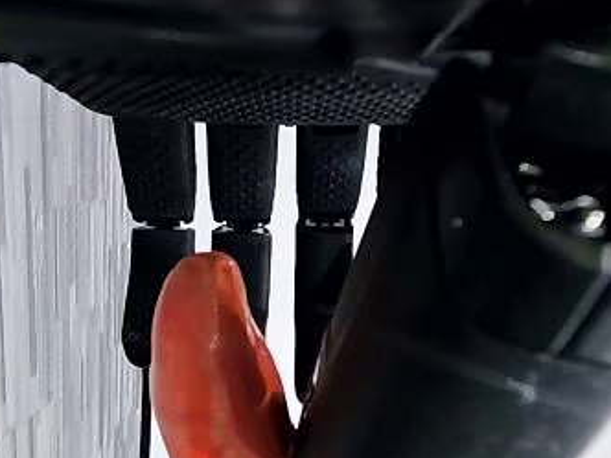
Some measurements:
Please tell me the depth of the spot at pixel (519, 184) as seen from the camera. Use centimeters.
approx. 5.6 centimeters

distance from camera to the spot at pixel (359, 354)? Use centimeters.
approx. 6.8 centimeters

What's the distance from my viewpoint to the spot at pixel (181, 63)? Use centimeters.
approx. 6.7 centimeters

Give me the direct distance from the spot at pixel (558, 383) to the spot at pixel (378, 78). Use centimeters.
approx. 4.0 centimeters

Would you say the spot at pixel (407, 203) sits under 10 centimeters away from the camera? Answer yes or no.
yes

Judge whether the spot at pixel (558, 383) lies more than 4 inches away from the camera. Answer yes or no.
no

